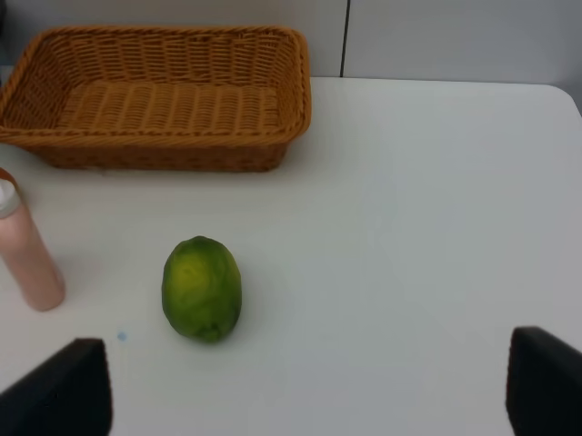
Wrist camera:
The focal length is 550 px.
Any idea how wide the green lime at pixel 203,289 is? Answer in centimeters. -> 5.7 cm.
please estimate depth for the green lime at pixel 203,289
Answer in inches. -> 15.1 in.
